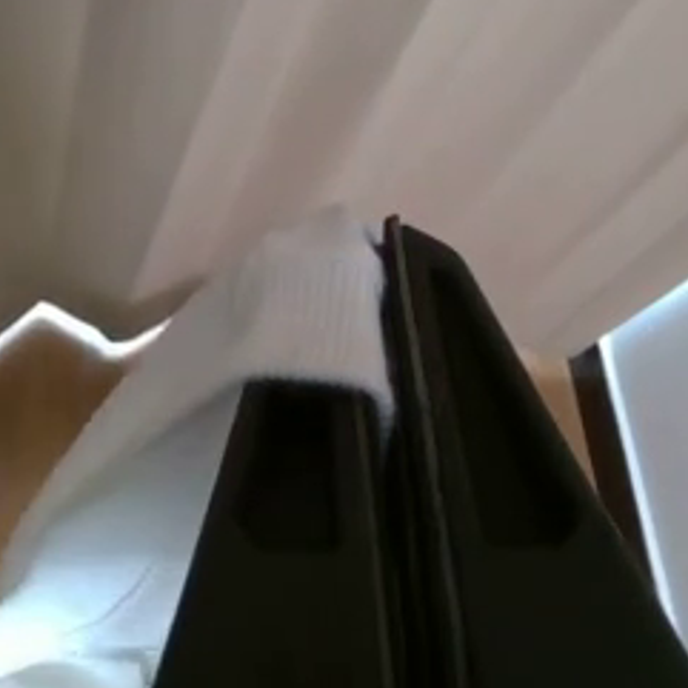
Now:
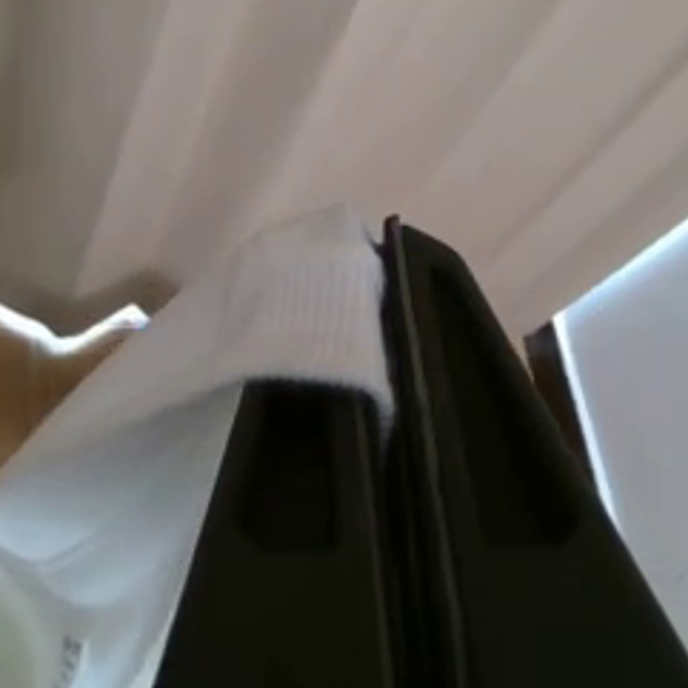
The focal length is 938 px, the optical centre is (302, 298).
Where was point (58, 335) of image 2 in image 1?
[111, 339]
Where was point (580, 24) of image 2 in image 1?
[639, 48]
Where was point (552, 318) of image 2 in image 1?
[599, 339]
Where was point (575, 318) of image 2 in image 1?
[622, 340]
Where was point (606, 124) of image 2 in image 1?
[661, 147]
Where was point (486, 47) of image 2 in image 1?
[544, 68]
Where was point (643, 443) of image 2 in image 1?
out of view
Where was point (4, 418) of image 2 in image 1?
[56, 415]
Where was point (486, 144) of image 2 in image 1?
[540, 163]
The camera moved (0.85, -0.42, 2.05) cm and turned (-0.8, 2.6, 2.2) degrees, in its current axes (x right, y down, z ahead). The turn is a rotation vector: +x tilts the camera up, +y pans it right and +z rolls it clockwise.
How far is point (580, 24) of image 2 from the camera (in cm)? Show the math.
In image 1: (639, 48)
Lens distortion: small
Without the rotation = (639, 48) rotated by (0.8, -2.6, -2.2) degrees = (583, 26)
Shift in x = 583 - 580 = 3 px, too small to triangulate
Depth: about 86.5 cm
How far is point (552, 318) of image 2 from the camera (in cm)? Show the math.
In image 1: (599, 339)
Lens distortion: small
Without the rotation = (599, 339) rotated by (0.8, -2.6, -2.2) degrees = (554, 315)
Shift in y = 315 - 318 = -3 px, too small to triangulate
Depth: about 157.5 cm
